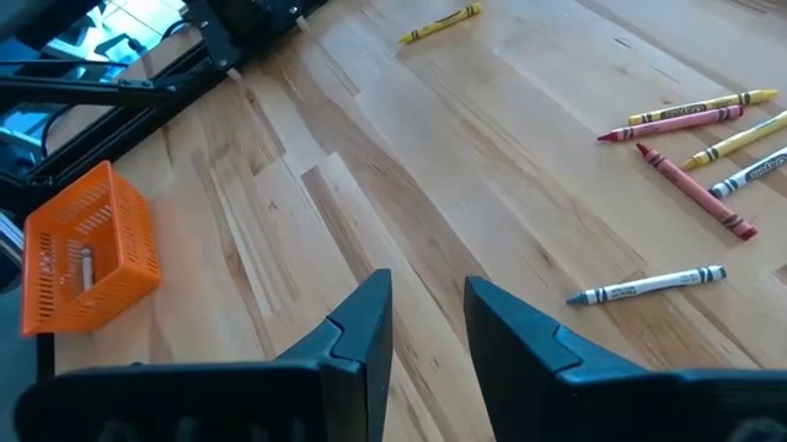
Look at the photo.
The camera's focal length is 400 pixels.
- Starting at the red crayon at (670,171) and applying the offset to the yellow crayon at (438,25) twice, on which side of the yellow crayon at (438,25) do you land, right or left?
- Left.
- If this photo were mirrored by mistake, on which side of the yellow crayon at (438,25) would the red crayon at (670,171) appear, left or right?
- Left.
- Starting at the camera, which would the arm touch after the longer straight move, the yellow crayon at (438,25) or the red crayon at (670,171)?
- The yellow crayon.
